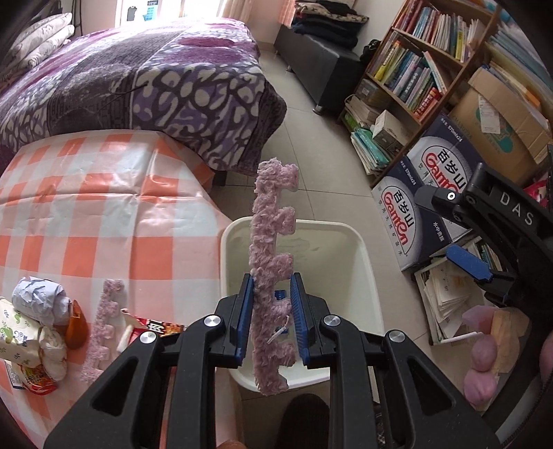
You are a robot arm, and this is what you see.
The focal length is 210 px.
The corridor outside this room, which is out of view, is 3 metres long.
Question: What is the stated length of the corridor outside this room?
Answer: 3 metres

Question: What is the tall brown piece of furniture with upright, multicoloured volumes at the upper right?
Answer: A bookcase

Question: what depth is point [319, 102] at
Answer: about 95.9 cm

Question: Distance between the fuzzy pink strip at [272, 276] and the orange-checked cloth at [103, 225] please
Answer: about 24.6 cm

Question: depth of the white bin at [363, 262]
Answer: about 30.8 cm

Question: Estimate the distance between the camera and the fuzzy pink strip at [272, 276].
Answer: about 11.7 cm

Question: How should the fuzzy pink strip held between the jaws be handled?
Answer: Grip it gently so that its soft texture is not crushed or torn.

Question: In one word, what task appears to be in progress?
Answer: Tidying

